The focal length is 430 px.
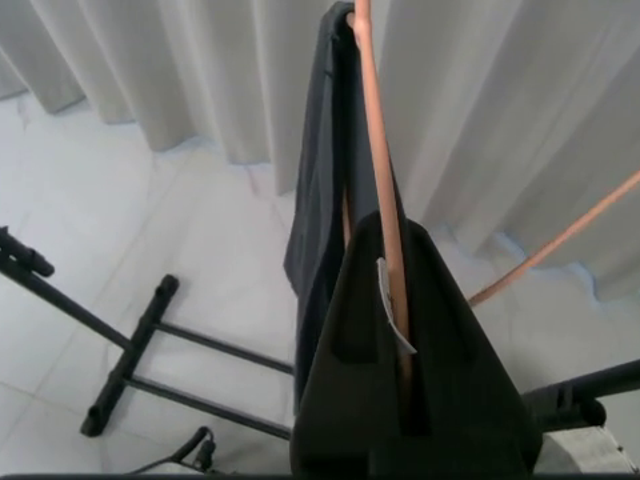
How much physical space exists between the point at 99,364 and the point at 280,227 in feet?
1.867

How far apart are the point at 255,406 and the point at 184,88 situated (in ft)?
2.762

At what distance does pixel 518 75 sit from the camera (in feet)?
2.486

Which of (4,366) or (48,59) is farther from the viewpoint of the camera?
(48,59)

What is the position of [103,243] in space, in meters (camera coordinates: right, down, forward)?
(-0.587, 0.009, 1.216)

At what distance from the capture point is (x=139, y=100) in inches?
46.51

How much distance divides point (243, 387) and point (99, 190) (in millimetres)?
714

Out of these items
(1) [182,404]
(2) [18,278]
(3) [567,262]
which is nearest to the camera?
(2) [18,278]

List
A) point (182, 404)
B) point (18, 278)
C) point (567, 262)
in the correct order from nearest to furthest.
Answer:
point (18, 278) → point (182, 404) → point (567, 262)

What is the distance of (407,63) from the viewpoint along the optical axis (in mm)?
824

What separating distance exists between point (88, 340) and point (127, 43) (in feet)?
2.371

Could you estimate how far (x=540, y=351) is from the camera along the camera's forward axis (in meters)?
1.133

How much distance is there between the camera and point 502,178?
973 mm

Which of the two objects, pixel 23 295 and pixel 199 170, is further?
pixel 199 170

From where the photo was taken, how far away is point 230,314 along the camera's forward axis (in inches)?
44.85

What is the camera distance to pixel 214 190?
1302mm

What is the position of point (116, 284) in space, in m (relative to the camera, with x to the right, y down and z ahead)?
(-0.529, 0.117, 1.165)

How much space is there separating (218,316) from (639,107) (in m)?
1.040

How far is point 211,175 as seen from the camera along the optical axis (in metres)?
1.324

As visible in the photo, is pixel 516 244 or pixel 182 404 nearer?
pixel 182 404

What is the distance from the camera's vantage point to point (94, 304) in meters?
1.139

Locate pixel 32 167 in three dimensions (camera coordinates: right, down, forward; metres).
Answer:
(-0.837, -0.212, 1.313)

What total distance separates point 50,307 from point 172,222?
14.43 inches
